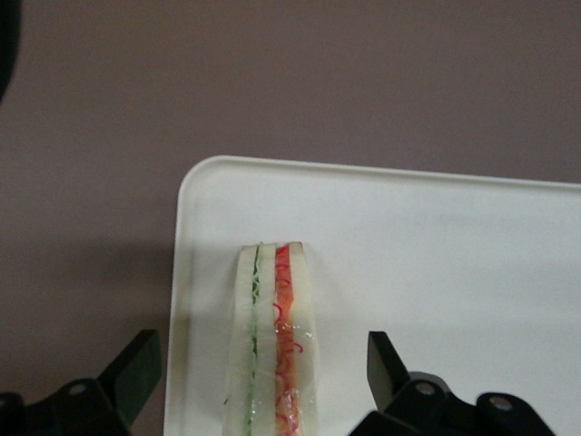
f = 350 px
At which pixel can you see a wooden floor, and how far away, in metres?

I can't find the wooden floor in this picture.

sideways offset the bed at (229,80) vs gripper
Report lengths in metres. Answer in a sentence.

There isn't a bed in this view.

